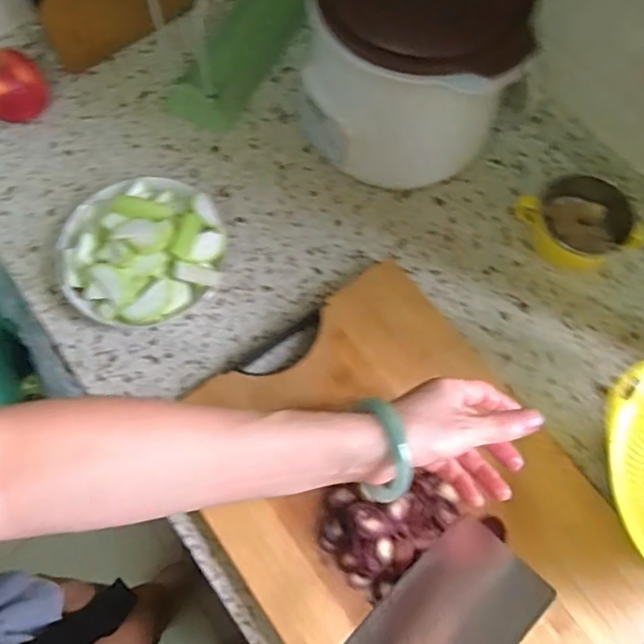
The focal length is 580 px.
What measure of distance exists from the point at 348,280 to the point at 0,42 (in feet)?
1.619

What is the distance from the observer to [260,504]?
520mm

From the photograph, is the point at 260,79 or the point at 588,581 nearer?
the point at 588,581

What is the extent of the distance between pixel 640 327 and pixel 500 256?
158 millimetres

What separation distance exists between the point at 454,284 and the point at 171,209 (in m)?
0.306

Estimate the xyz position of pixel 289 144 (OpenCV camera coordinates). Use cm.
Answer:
(-3.9, -21.1, 66.9)

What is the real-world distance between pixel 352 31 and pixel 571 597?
0.507m

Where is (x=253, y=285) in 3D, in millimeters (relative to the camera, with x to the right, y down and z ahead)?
(-72, -39, 605)

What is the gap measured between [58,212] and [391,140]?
370mm

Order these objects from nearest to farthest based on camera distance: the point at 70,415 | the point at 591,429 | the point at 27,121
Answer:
the point at 70,415 → the point at 591,429 → the point at 27,121

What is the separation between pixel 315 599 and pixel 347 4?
19.71 inches

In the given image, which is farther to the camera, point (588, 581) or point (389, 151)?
point (389, 151)

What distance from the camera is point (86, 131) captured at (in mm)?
667

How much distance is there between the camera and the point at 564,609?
0.489 meters

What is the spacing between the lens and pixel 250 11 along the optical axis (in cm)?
70.8

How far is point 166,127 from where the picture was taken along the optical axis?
2.200 ft

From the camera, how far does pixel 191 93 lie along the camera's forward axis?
664mm

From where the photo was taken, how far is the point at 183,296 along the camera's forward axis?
57.1cm

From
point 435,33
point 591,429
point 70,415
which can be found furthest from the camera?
point 591,429

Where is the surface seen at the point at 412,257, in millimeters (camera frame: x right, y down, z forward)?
(98, -71, 622)

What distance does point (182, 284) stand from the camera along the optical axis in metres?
0.572

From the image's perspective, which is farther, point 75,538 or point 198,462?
point 75,538

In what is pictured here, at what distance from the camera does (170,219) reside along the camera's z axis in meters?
0.575
